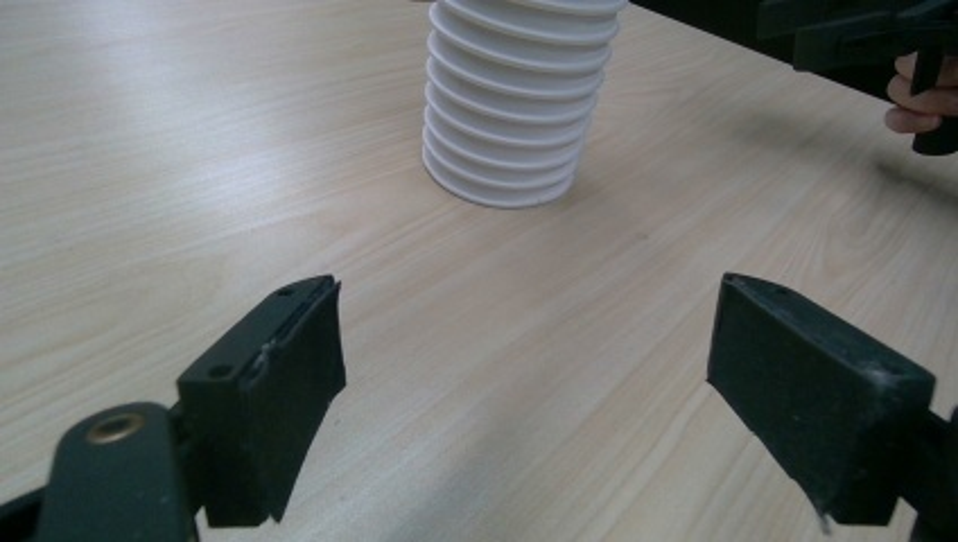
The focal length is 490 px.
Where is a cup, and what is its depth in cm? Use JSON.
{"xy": [520, 50], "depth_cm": 20.0}
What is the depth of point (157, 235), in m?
0.207
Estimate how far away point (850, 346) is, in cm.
6.9
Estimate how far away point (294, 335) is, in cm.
7.7
